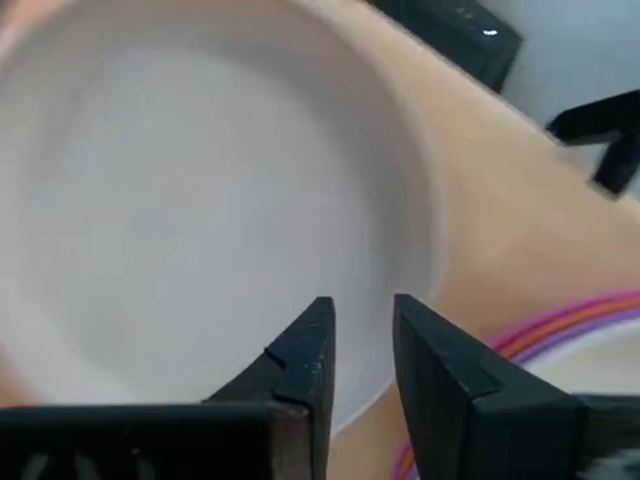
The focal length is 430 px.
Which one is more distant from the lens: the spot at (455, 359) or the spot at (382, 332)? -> The spot at (382, 332)
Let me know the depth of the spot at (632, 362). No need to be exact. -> About 145 mm
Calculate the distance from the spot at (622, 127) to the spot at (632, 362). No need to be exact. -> About 187 mm
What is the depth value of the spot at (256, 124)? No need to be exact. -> About 170 mm
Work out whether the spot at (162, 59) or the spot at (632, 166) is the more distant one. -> The spot at (632, 166)
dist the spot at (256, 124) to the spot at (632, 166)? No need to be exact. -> About 223 mm
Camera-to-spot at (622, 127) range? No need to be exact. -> About 268 mm
